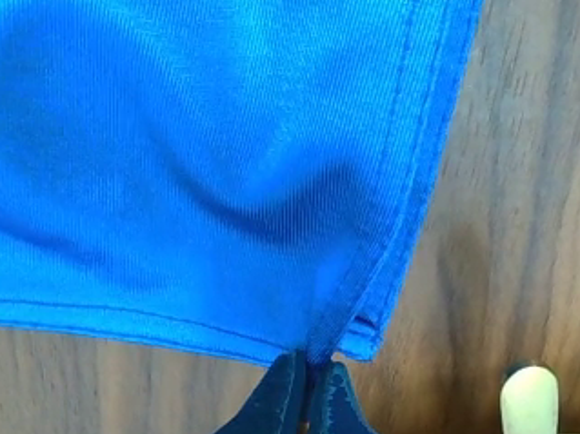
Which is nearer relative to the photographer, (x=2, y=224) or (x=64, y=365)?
(x=2, y=224)

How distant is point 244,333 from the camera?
15.0cm

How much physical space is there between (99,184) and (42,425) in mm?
80

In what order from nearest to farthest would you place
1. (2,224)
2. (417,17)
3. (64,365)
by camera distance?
(417,17), (2,224), (64,365)

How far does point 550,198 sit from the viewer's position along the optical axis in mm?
149

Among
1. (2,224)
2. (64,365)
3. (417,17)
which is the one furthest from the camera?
(64,365)

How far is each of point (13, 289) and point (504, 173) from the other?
0.345 feet

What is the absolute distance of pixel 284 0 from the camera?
0.397 feet

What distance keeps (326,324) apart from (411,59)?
0.055 m

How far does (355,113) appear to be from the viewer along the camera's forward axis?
128 mm

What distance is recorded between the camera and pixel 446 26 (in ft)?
0.401

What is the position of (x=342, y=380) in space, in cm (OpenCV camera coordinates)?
(1.0, 2.9, 12.6)

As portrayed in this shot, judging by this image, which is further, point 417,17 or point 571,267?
point 571,267

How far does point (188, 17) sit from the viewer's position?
123 mm

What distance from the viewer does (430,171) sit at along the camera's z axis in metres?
0.134

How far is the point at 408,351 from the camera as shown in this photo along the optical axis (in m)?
0.171

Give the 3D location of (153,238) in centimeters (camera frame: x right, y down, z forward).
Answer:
(-2.7, 0.4, 14.3)

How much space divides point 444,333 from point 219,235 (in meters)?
0.063

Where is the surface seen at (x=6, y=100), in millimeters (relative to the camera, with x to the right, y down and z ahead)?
(-50, -20, 131)

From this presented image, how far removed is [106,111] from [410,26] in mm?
56

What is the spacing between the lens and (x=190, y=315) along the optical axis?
0.495 ft

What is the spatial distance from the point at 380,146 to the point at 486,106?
0.97 inches

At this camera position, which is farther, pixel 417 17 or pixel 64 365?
pixel 64 365
